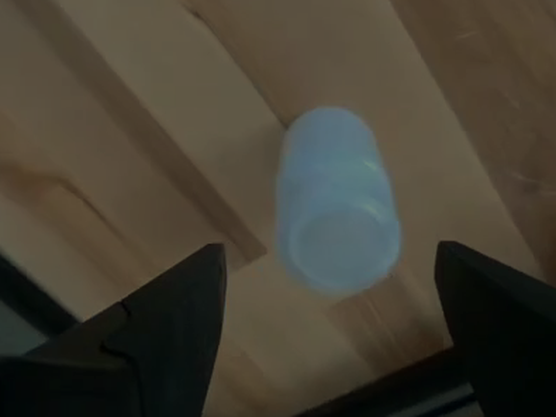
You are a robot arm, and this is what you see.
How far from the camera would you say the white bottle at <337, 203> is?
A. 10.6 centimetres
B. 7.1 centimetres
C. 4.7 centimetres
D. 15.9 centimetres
A
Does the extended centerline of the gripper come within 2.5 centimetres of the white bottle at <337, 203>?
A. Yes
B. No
A
